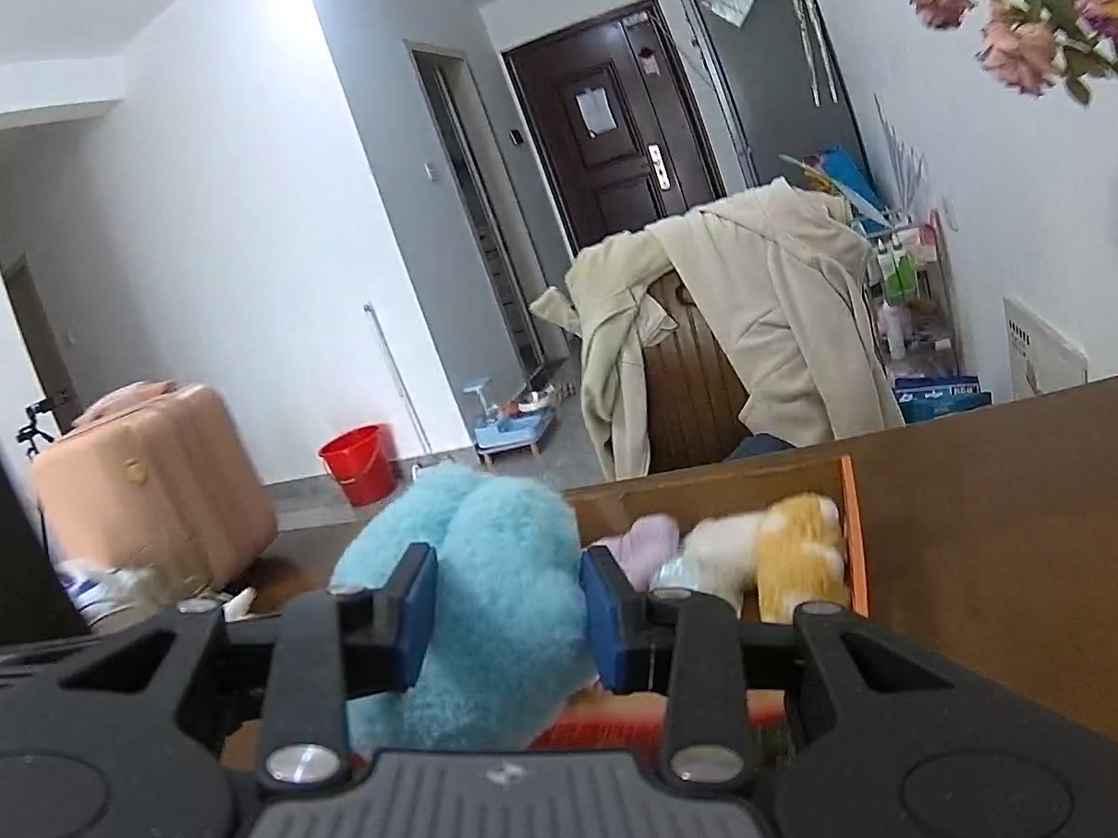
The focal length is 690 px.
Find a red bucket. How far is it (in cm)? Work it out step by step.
Pixel: (359, 461)
Opposite edges: (335, 480), (390, 452)
Span in the image = sqrt((390 - 335)**2 + (480 - 452)**2) = 62 px
True span ~ 28.1 cm
Depth = focal length * true span / span in the image = 690 * 28.1 / 62 = 312.7 cm
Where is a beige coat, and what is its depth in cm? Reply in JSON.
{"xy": [771, 261], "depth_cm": 101.1}
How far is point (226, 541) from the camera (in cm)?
71.6
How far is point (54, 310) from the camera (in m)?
3.819
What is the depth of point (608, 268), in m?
1.147
